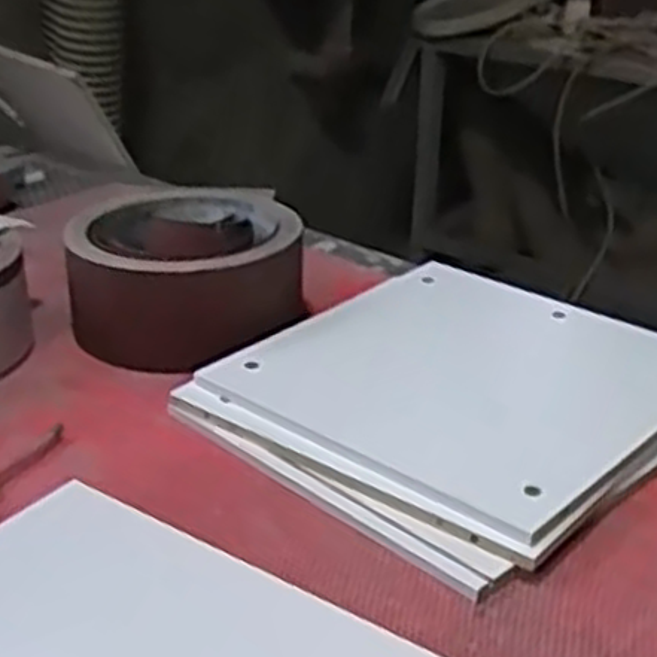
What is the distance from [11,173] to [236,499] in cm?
107.2

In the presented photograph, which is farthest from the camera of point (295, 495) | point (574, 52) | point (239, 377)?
point (574, 52)

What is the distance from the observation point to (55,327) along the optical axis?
135.3cm

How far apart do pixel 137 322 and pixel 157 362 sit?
47mm

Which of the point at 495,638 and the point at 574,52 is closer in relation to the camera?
the point at 495,638

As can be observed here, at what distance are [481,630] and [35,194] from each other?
135.8 cm

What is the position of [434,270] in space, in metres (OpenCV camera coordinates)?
(0.124, -0.068, 1.281)

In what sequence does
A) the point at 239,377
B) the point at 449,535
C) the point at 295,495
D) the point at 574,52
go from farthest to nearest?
1. the point at 574,52
2. the point at 239,377
3. the point at 295,495
4. the point at 449,535

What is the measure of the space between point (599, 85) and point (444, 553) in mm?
2070

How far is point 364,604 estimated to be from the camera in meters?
0.82

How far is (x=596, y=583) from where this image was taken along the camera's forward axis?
81.3 cm

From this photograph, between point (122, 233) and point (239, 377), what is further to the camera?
point (122, 233)

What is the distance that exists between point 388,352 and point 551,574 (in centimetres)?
36.2

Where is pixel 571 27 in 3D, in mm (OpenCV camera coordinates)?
(613, -761, 2778)

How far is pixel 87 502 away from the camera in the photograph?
0.91 metres

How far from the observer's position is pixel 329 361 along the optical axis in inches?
43.60

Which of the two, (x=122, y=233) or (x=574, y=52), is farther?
(x=574, y=52)

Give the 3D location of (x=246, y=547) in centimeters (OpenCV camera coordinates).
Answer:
(-6.9, 18.5, 90.3)

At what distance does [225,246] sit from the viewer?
1173mm

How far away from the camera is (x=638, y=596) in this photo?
79.9 centimetres

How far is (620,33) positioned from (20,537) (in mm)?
2225

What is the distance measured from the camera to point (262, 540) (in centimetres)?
90.1

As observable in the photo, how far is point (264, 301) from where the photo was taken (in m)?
1.18
